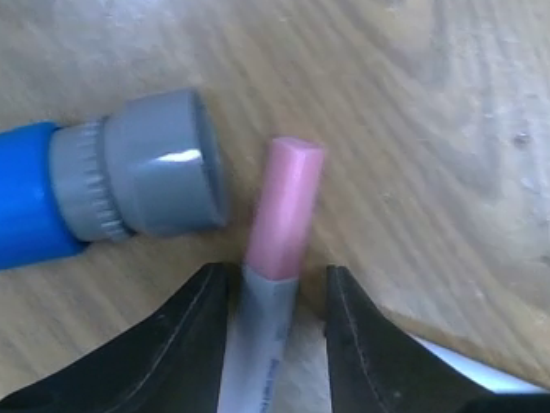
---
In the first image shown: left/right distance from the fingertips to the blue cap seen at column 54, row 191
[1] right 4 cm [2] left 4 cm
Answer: 2
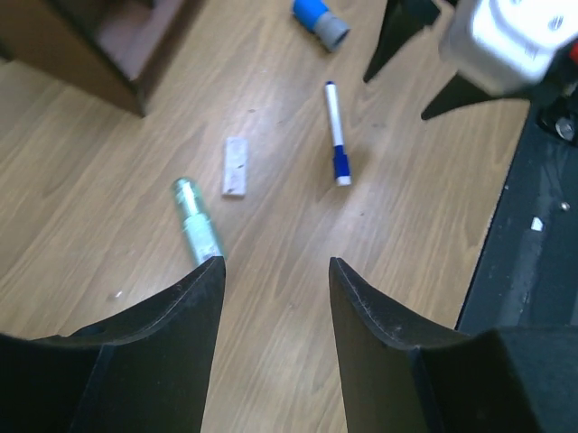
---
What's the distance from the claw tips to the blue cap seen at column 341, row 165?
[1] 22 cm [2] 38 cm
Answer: 1
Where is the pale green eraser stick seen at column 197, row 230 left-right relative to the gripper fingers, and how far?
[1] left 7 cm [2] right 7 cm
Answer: 1
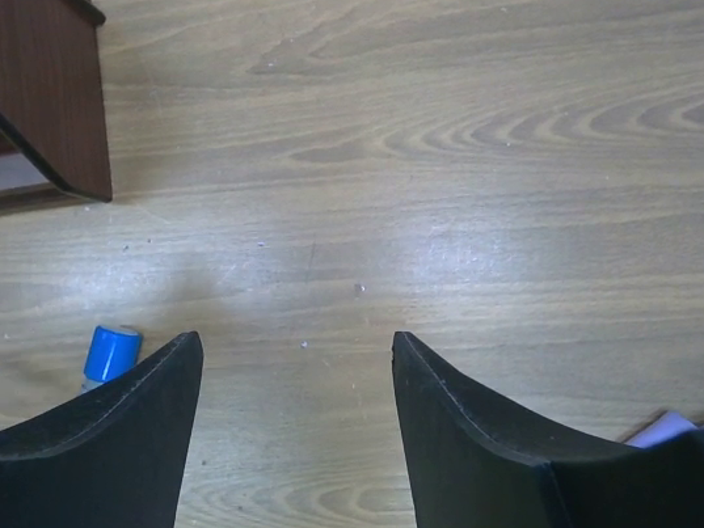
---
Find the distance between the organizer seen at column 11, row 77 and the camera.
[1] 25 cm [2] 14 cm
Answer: 1
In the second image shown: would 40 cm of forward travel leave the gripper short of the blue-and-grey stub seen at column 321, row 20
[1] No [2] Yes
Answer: 1
